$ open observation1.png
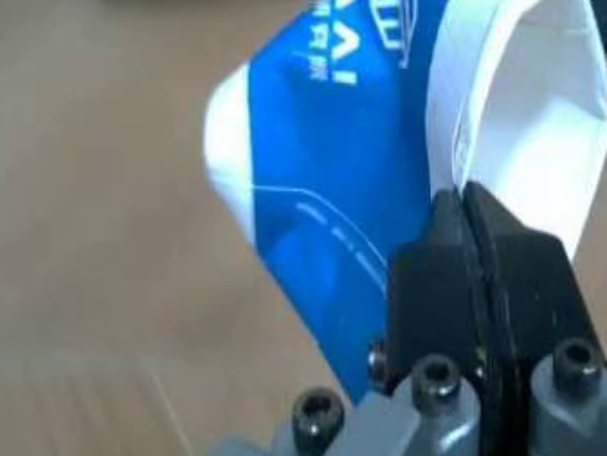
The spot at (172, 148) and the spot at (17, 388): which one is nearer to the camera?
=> the spot at (17, 388)
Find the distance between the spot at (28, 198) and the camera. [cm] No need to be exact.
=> 60 cm
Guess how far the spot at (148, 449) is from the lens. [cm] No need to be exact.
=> 42 cm
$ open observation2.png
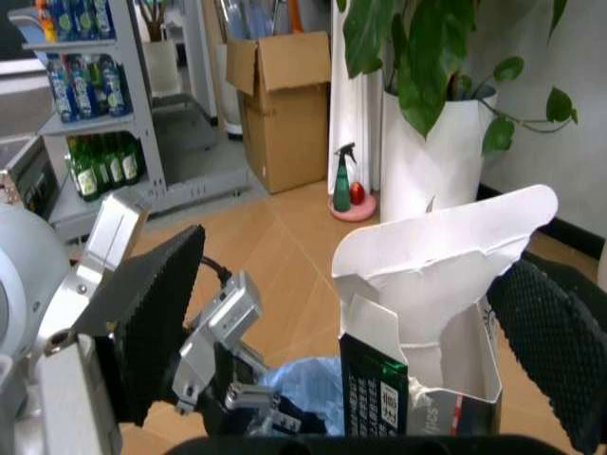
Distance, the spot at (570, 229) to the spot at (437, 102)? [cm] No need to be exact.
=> 72 cm
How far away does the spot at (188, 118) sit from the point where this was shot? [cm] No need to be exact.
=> 272 cm
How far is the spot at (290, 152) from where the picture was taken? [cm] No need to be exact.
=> 156 cm
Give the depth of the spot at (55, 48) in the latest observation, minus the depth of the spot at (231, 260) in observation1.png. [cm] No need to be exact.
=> 68 cm
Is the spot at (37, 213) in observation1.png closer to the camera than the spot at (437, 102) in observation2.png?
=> yes
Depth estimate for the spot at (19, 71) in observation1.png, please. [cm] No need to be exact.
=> 71 cm
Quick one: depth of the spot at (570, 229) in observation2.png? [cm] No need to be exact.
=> 111 cm
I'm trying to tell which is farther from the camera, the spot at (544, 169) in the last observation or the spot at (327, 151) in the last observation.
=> the spot at (327, 151) in the last observation
